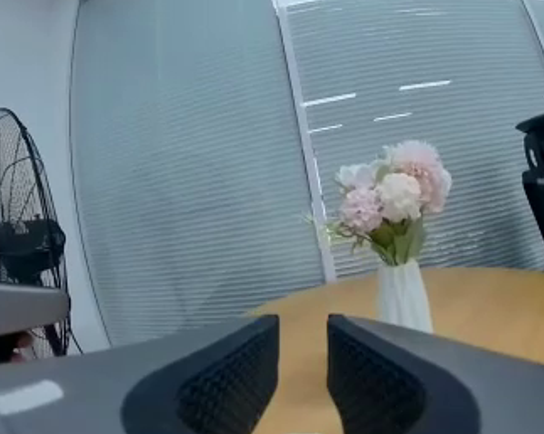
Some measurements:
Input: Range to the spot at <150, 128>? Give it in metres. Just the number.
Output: 0.973
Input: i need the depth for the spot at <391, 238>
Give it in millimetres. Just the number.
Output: 262
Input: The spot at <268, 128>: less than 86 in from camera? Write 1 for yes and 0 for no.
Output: 1
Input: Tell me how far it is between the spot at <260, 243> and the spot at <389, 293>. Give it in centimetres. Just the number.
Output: 66.9
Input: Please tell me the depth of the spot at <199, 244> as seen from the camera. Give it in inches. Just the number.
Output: 38.4
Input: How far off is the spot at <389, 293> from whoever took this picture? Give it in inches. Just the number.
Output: 11.1
